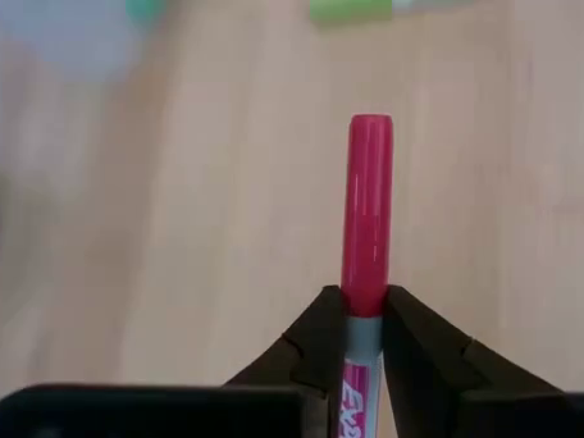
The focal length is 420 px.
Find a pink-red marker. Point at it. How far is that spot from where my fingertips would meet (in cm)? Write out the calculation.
Where the fingertips would meet: pixel (351, 306), depth ≈ 11.0 cm
Pink-red marker: pixel (368, 205), depth ≈ 9.9 cm
Forward = object depth - fingertip depth = 9.9 - 11.0 = -1.1 cm
Right of the fingertips ≈ 0.3 cm
Down from the fingertips ≈ -2.6 cm
Total distance = √(forward² + right² + down²) = √((-1.1)² + 0.3² + (-2.6)²) = 2.8 cm
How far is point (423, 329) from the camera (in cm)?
7.8
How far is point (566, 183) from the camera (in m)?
0.21
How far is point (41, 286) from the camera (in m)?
0.24
